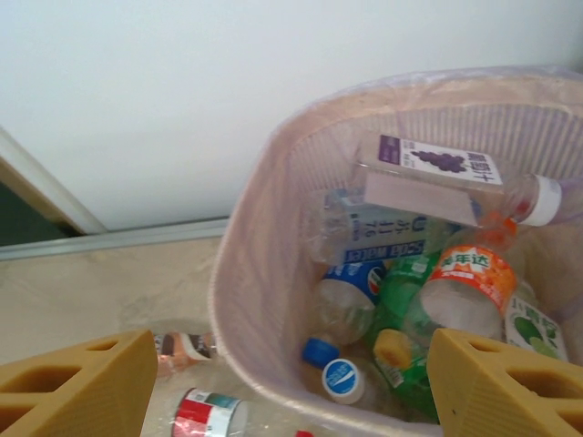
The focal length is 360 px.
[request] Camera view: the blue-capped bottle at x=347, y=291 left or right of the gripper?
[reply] right
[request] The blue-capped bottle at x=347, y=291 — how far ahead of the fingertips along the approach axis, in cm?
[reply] roughly 19 cm
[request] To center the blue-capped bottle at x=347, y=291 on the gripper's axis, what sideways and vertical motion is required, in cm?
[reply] 5 cm right, 14 cm down
